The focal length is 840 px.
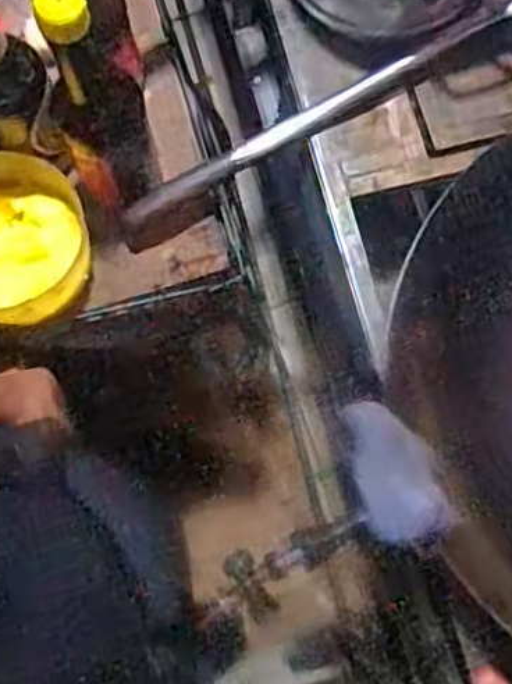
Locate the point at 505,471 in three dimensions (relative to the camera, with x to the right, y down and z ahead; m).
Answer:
(0.223, 0.116, 0.759)

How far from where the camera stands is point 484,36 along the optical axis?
724mm

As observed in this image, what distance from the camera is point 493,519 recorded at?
0.752 meters

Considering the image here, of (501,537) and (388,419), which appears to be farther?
(501,537)

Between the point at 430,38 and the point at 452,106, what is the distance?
0.064m

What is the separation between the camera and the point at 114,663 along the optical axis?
644mm

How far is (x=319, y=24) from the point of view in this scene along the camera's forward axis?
75.4cm

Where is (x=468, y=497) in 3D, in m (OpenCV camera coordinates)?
(0.189, 0.138, 0.758)

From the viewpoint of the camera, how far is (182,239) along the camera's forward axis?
2.498 ft

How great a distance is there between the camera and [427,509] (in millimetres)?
563

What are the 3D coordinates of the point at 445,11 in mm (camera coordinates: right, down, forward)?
(165, -287, 714)

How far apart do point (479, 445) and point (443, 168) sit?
25.3 cm

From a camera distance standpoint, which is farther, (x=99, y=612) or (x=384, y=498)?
(x=99, y=612)

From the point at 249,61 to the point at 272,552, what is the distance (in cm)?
54.7

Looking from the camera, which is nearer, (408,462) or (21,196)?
(408,462)

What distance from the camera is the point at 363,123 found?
74.8cm

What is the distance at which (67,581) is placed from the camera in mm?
650

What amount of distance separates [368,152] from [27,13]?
1.095 feet

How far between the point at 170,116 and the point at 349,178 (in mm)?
185

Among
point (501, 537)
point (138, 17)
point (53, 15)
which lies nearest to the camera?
point (53, 15)

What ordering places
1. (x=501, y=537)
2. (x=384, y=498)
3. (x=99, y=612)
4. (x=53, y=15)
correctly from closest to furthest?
(x=53, y=15) < (x=384, y=498) < (x=99, y=612) < (x=501, y=537)

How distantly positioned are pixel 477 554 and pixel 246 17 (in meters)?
0.617

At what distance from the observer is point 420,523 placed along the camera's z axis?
1.836 feet
